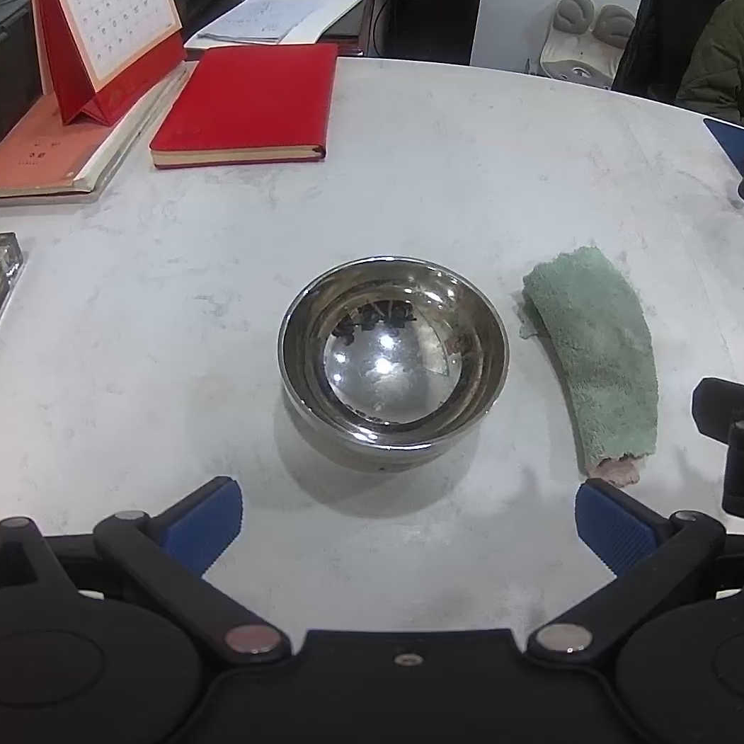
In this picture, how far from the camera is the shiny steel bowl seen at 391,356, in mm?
299 mm
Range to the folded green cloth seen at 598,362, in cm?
32.9 cm
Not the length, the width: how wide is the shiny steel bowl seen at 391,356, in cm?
12.3 cm
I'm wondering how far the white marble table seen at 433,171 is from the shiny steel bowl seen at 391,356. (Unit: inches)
9.6 in
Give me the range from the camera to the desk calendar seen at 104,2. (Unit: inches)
14.4 in
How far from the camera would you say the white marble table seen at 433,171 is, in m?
0.468 m
